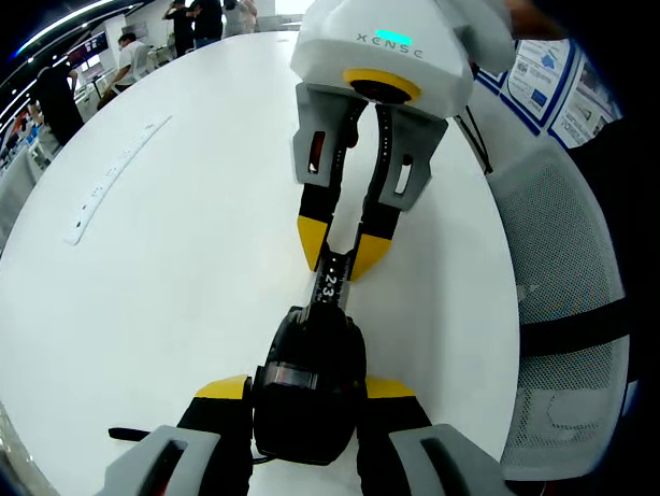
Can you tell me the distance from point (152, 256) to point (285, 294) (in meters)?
0.143

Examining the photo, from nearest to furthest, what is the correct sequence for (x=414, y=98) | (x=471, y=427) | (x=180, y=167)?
(x=414, y=98)
(x=471, y=427)
(x=180, y=167)

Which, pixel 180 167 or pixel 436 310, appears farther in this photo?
pixel 180 167

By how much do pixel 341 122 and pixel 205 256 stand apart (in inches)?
6.18

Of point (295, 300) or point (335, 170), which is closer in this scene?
point (335, 170)

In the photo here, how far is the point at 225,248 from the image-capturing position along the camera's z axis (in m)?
0.189

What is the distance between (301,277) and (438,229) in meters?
0.156

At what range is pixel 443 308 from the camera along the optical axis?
186mm

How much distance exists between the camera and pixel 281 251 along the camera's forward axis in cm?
19.4

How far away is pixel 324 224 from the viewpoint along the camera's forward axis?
15.2 centimetres

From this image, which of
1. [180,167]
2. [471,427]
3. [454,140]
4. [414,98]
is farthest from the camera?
[454,140]

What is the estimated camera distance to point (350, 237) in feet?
0.686

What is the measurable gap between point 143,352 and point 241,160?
232 millimetres

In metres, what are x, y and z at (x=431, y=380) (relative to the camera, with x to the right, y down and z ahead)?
(0.089, 0.109, 0.154)

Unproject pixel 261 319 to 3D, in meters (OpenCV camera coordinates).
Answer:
(-0.053, 0.055, 0.164)

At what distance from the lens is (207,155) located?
0.248 m

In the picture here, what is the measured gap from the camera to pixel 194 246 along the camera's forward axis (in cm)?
18.5

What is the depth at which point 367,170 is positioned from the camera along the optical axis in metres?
0.257

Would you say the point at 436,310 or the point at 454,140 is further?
the point at 454,140

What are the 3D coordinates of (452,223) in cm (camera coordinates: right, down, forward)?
(14.3, -3.1, 23.7)

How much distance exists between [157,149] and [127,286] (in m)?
0.229

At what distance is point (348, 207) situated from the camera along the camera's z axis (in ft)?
0.741

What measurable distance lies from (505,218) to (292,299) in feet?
1.104
